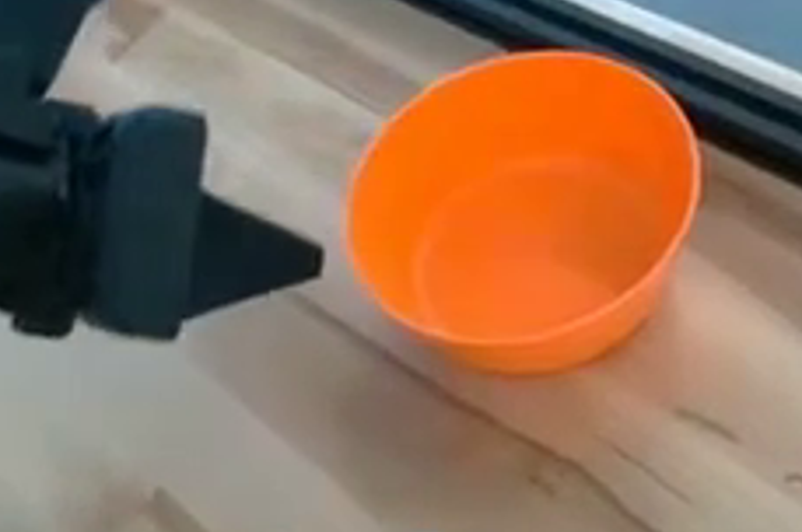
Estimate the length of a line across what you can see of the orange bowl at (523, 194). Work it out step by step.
Physical size ≈ 11.1 cm
Opposite edges: (384, 134), (663, 273)
Size in the image = √((663 − 384)² + (273 − 134)²) = 312 px
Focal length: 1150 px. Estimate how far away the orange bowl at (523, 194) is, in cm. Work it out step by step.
Depth = focal length × physical size / size in the image = 1150 × 11.1 / 312 = 40.9 cm
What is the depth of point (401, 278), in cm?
42.2
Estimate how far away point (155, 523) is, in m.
0.435
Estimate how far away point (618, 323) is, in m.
0.370
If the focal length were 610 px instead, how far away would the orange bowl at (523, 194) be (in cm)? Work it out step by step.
Depth = focal length × physical size / size in the image = 610 × 11.1 / 312 = 21.7 cm
